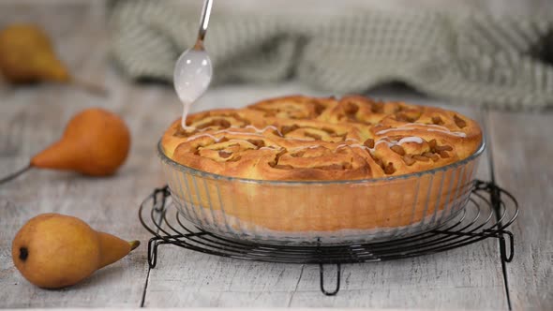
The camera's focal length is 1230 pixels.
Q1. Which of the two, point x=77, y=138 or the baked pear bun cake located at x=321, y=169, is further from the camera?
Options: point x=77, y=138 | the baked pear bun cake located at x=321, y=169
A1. point x=77, y=138

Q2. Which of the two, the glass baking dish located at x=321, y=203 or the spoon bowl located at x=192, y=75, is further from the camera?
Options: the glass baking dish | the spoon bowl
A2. the spoon bowl

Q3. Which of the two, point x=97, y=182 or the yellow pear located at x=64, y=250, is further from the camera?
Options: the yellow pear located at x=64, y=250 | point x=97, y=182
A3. point x=97, y=182

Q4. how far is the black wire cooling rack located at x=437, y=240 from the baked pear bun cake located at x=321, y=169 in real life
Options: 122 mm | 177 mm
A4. 122 mm

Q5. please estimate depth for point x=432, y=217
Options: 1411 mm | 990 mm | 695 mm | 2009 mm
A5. 990 mm

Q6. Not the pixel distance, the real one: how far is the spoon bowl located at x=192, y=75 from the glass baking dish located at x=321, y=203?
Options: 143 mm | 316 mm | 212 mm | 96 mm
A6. 212 mm

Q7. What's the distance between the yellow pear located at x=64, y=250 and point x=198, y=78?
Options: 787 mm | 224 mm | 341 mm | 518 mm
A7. 224 mm

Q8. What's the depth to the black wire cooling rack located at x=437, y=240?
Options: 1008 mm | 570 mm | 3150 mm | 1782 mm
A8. 1008 mm

